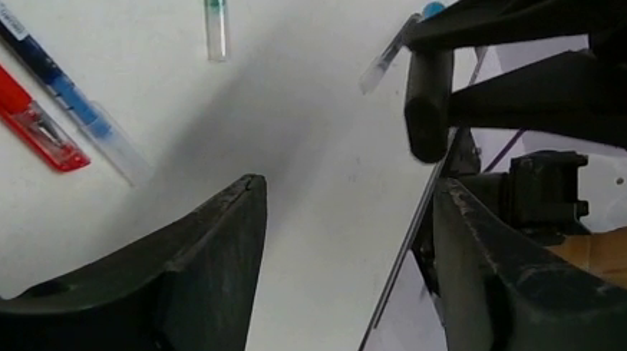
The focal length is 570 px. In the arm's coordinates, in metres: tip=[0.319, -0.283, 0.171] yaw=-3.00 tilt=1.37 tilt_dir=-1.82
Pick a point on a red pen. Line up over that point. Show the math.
Red pen: pixel (0, 92)
Going straight down, the gripper lands at: (14, 214)
Offset right in the image: about -0.017 m
Offset up in the image: about 0.046 m
Image right, in the arm's axes = (cos(yaw), sin(yaw)) = (cos(-3.00), sin(-3.00)) = (-0.990, -0.141)
Image up, in the arm's axes = (-sin(yaw), cos(yaw)) = (0.141, -0.990)
Move = offset right * image right + offset up * image up = -0.017 * (-0.990, -0.141) + 0.046 * (0.141, -0.990) = (0.023, -0.043) m
Target = tip + move = (0.319, -0.283) + (0.023, -0.043) = (0.342, -0.326) m
Distance to move = sqrt(0.023^2 + (-0.043)^2) = 0.049 m
Lined up to begin with (within 0.02 m)? 0.049 >= 0.02, so no
